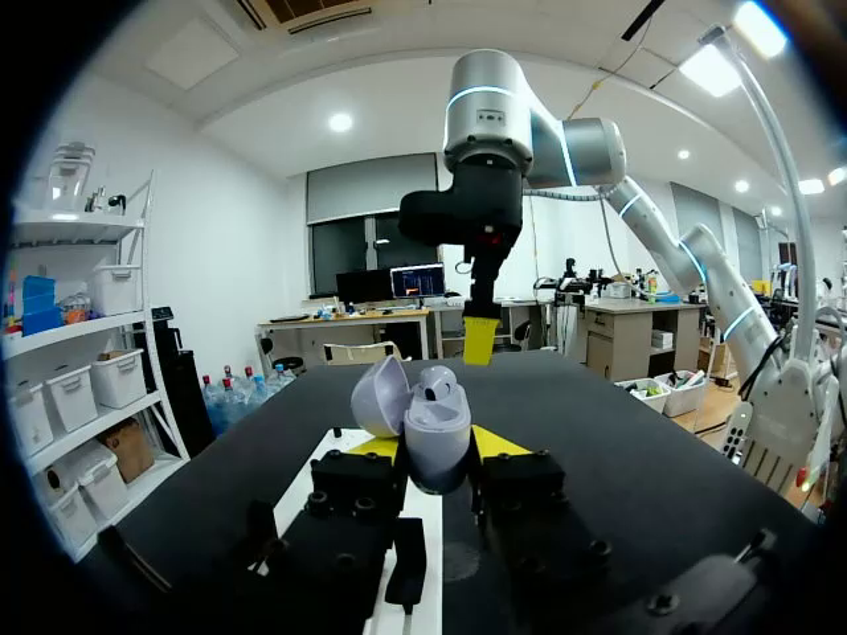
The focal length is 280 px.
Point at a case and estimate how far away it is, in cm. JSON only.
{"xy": [437, 430], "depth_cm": 9.3}
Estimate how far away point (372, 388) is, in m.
0.098
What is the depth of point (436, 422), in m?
0.096
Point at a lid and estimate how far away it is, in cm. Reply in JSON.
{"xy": [379, 394], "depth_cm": 9.8}
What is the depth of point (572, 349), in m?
2.171
